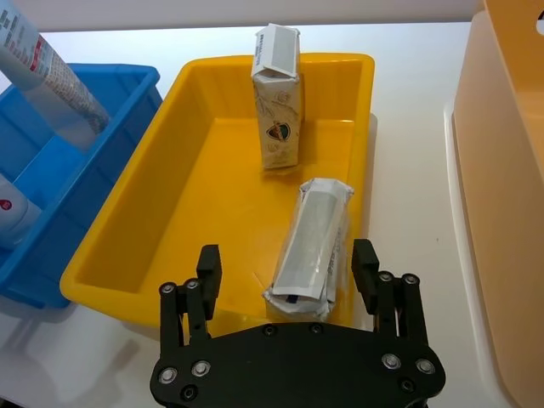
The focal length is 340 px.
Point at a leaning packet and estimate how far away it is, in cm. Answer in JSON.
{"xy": [314, 229], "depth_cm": 15.9}
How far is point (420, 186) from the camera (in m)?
0.29
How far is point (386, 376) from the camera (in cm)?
10.0
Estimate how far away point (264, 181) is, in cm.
31.7
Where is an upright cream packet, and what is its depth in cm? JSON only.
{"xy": [279, 103], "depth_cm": 25.3}
